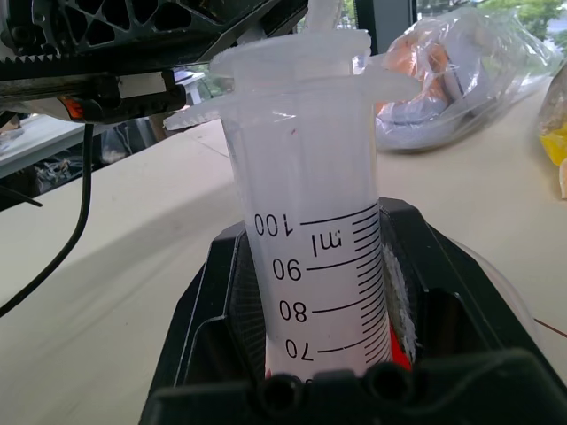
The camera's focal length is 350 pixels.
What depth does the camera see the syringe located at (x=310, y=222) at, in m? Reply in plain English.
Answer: The estimated depth of the syringe located at (x=310, y=222) from the camera is 0.072 m.
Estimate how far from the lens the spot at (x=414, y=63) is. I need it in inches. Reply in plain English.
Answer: Relative to the camera, the spot at (x=414, y=63) sits at a depth of 13.4 in.
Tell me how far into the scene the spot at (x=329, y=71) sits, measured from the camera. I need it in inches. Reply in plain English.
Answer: The spot at (x=329, y=71) lies at roughly 2.8 in from the camera.
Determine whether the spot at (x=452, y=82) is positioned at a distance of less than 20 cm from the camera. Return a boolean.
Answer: false
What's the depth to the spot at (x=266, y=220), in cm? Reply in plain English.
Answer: From the viewpoint of this photo, the spot at (x=266, y=220) is 7.5 cm away.
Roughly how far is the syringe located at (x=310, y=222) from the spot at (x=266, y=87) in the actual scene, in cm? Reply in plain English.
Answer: Measured in 3D, the distance from the syringe located at (x=310, y=222) to the spot at (x=266, y=87) is 2.9 cm.
